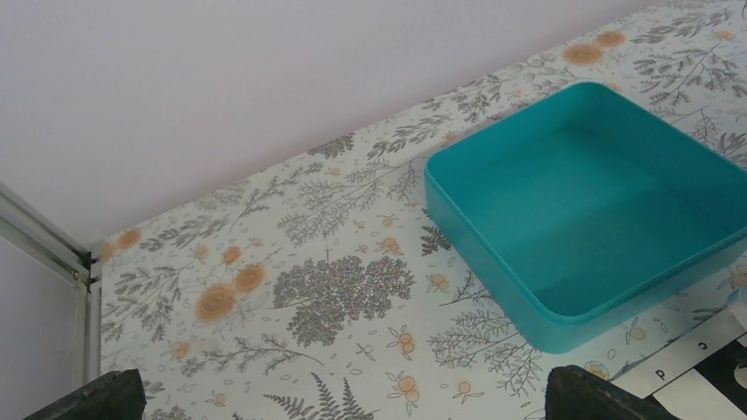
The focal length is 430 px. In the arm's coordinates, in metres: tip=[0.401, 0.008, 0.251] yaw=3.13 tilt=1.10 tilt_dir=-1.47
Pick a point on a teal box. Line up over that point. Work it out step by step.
Teal box: pixel (596, 213)
Going straight down, the gripper lands: below the image
Error right in the image ~ 0.176 m
Error up in the image ~ 0.210 m
Image right, in the arm's axes = (cos(yaw), sin(yaw)) = (cos(3.13), sin(3.13)) = (-1.000, 0.012)
Image up, in the arm's axes = (-sin(yaw), cos(yaw)) = (-0.012, -1.000)
Move = error right * image right + error up * image up = 0.176 * (-1.000, 0.012) + 0.210 * (-0.012, -1.000) = (-0.179, -0.208) m
New position = tip + move = (0.401, 0.008) + (-0.179, -0.208) = (0.222, -0.200) m
Distance to move = sqrt((-0.179)**2 + (-0.208)**2) = 0.274 m
Lined up to begin with (within 0.02 m)? 0.274 >= 0.02, so no
